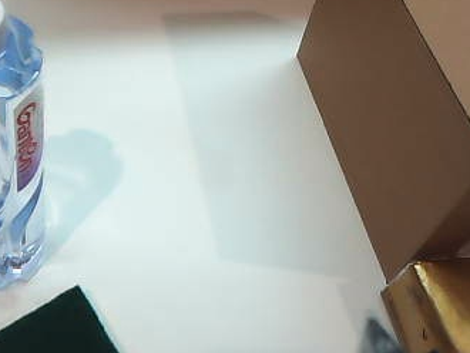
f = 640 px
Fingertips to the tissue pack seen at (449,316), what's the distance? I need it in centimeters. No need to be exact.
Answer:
about 38cm
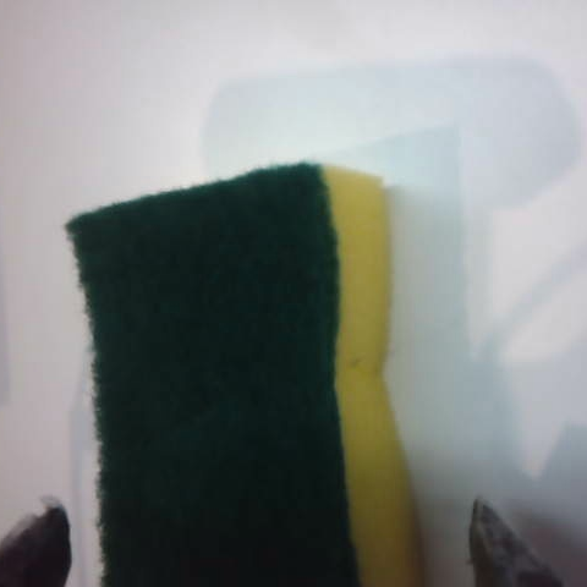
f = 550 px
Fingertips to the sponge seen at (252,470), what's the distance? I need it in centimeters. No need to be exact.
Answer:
about 2cm
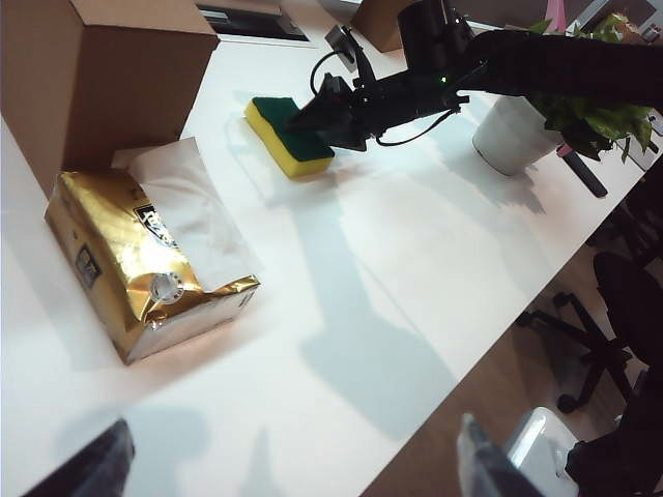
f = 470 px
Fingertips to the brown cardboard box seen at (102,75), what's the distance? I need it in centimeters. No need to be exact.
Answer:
about 29cm
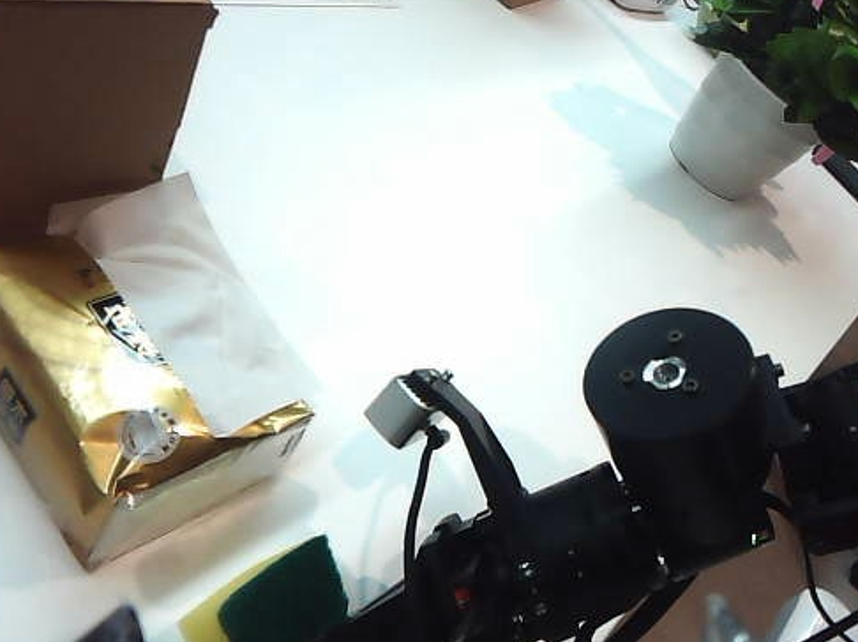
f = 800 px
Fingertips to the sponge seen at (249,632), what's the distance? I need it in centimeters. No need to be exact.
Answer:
about 26cm
